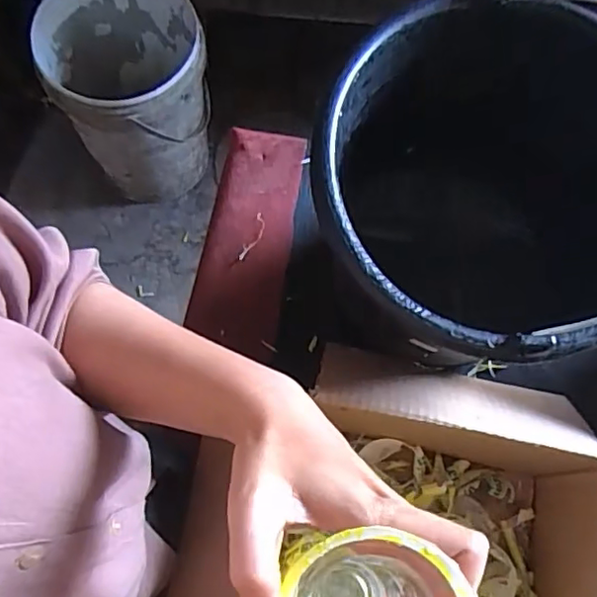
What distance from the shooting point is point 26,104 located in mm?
1330

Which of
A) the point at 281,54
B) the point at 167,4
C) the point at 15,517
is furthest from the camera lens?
the point at 281,54

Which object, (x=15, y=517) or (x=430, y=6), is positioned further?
(x=430, y=6)

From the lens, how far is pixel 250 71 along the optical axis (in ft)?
4.52

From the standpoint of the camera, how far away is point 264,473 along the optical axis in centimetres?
23.0

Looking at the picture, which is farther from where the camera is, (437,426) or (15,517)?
(437,426)

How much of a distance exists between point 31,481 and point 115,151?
107.1cm

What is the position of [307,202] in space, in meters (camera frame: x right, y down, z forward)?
(0.009, -0.103, 0.670)

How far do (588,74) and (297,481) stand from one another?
0.46 m

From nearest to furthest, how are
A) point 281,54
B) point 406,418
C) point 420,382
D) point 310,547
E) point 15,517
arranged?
point 310,547
point 15,517
point 406,418
point 420,382
point 281,54

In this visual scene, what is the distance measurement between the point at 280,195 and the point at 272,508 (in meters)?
0.48

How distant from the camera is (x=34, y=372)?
270 millimetres

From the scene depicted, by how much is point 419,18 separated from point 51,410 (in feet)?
1.29

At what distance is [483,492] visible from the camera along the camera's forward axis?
537 millimetres

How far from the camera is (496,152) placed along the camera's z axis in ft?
2.00

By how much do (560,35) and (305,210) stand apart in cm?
28.2

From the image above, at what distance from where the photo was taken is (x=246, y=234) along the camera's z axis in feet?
2.09

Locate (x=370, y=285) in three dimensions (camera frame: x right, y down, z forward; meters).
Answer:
(0.047, -0.006, 0.391)

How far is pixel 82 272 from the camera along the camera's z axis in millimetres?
342

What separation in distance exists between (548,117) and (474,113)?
65 millimetres

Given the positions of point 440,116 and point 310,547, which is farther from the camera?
point 440,116

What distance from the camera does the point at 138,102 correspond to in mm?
1085

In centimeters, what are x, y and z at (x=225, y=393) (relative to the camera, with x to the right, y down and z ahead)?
(-3.5, 4.6, 27.2)
